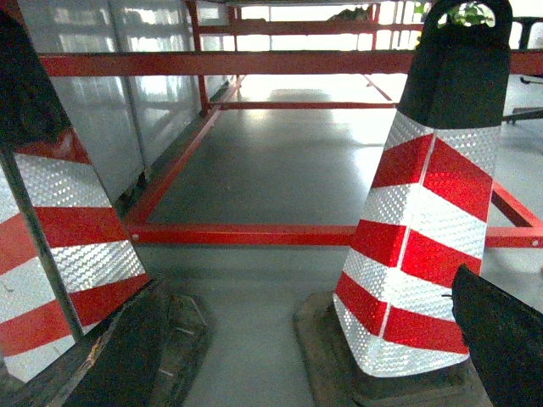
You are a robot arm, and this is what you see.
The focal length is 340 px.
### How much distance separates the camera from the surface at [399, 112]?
Around 0.483 m

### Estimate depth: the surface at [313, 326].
Around 0.755 m

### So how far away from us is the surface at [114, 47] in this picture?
Around 1.076 m

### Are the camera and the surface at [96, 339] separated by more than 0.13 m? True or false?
False

